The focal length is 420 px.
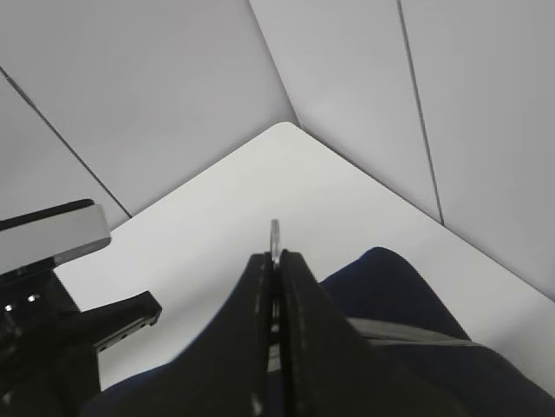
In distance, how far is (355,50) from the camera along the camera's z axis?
1.531ft

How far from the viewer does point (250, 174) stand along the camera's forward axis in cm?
75.1

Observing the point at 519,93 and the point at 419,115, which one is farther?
the point at 419,115

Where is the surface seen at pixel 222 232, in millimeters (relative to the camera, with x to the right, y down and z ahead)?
(-89, 62, 658)

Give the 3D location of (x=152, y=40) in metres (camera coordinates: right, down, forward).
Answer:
(-0.200, -0.238, 0.672)

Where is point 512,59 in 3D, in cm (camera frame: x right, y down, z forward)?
(15.2, -8.7, 28.0)

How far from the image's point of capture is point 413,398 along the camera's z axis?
5.8 centimetres

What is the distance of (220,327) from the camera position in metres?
0.081

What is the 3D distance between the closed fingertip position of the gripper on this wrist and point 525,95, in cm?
25.2

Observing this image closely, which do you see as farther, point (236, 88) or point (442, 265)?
point (236, 88)

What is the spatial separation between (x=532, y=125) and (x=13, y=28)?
0.636 metres

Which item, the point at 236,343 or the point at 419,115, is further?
the point at 419,115

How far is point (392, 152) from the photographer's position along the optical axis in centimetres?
52.6

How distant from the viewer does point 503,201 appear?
37.7 cm

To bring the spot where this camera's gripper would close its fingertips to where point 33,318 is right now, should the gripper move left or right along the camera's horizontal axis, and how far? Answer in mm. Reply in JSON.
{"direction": "left", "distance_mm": 145}

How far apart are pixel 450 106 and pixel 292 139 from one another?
1.419 ft

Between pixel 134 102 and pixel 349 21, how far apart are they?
40.9 centimetres

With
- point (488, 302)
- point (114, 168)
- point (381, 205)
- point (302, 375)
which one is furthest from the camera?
point (114, 168)

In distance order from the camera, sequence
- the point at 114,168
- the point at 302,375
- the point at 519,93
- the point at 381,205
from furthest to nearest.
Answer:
the point at 114,168 → the point at 381,205 → the point at 519,93 → the point at 302,375

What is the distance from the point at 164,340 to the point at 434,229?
1.172ft

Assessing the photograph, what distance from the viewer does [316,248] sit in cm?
55.3

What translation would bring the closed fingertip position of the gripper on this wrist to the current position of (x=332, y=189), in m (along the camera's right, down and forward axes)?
(0.079, -0.029, 0.508)

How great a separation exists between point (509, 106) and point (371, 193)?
29.4cm

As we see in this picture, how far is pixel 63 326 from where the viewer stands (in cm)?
26.4

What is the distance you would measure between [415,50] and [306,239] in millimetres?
287

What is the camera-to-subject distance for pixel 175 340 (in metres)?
0.530

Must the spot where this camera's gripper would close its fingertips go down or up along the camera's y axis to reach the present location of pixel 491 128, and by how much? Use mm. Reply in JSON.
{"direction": "up", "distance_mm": 76}
